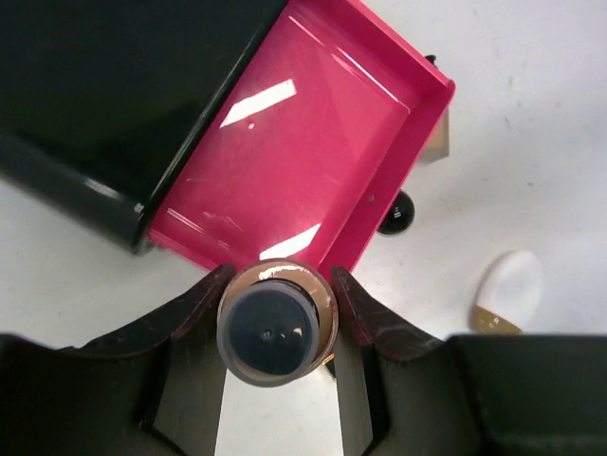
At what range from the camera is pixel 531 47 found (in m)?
0.401

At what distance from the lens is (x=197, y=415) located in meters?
0.087

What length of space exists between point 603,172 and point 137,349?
1.688 feet

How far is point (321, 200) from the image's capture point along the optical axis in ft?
0.800

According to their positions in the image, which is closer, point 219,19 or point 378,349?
point 378,349

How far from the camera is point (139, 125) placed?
17.2 centimetres

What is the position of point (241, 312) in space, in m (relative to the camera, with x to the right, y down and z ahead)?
(-0.015, 0.021, 0.099)

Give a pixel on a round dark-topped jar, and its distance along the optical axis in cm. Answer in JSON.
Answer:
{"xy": [276, 334], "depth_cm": 9.7}

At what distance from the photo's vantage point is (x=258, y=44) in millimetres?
185

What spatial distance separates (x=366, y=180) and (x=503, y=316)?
0.761ft

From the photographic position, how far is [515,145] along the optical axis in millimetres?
397

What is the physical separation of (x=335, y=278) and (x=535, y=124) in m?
0.392

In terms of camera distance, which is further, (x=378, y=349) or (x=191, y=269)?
(x=191, y=269)

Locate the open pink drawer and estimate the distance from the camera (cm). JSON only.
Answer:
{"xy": [303, 142], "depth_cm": 23.5}

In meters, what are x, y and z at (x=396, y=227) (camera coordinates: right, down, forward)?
(0.096, -0.004, 0.356)

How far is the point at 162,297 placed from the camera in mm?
348

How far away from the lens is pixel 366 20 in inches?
8.36

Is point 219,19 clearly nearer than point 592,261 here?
Yes

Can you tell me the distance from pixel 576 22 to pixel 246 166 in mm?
429
